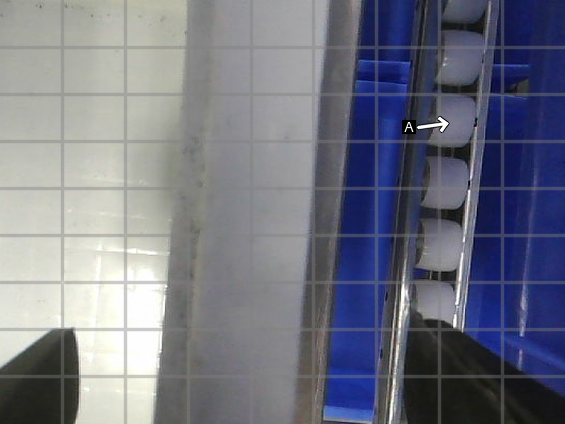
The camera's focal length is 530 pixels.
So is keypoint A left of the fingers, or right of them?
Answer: Right, as far as I can tell.
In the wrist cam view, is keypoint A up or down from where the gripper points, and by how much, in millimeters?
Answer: Move 12 millimetres up.
